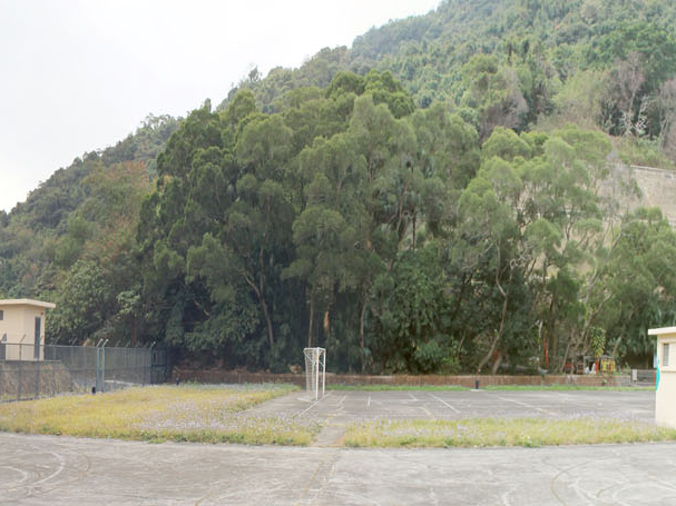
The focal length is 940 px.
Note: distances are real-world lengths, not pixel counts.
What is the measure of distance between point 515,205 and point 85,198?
123ft

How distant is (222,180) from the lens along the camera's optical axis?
3546cm

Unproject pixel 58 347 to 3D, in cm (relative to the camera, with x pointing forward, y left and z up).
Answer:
(3065, 885, -302)

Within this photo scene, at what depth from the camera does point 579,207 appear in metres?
34.1

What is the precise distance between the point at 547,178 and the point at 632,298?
5892 millimetres

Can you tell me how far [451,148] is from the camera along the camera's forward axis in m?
35.5

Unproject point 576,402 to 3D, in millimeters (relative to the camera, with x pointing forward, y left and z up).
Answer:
(24000, -6228, -3847)

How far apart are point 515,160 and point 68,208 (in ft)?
141

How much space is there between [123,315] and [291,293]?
982cm

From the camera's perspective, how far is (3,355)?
1146 inches

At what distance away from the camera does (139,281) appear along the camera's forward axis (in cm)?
4094

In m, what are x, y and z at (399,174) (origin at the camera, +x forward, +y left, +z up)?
(33.46, -2.29, 2.83)

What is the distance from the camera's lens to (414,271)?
33.6 metres

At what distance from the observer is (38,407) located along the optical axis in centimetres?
1971

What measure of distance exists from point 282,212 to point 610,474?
2421 cm

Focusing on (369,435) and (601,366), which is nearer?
(369,435)

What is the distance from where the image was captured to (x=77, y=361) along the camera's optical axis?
3178 cm

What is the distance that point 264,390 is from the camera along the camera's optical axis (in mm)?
27097

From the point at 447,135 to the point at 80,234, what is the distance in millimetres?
22385

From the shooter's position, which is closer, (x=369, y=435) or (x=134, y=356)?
(x=369, y=435)

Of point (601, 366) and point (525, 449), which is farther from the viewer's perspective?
point (601, 366)
